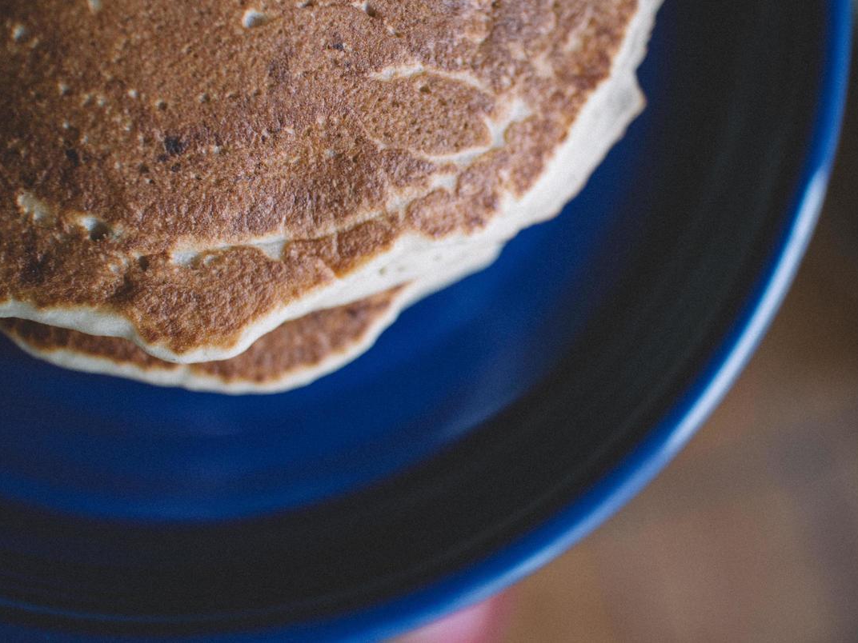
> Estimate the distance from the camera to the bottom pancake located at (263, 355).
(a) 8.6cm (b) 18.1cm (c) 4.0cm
b
